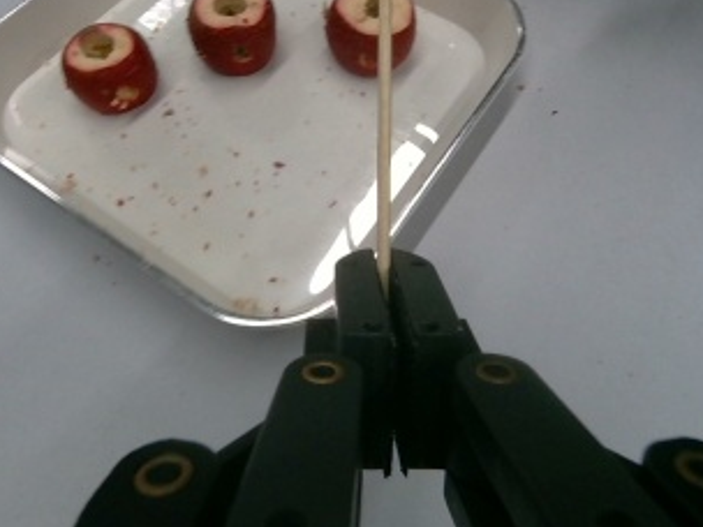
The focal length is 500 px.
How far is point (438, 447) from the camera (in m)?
0.08
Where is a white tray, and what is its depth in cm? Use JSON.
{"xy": [220, 179], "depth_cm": 16.1}
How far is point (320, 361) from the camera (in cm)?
7.1
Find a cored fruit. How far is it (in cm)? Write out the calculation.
Position in the image: (109, 63)
Endpoints: (95, 26), (123, 112)
Size in pixels = √((123 − 95)² + (112 − 26)²) = 90 px
Actual size ≈ 2.8 cm
Distance from the camera = focal length × actual size / size in pixels = 500 × 2.8 / 90 = 15.6 cm
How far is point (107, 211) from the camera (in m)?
0.16
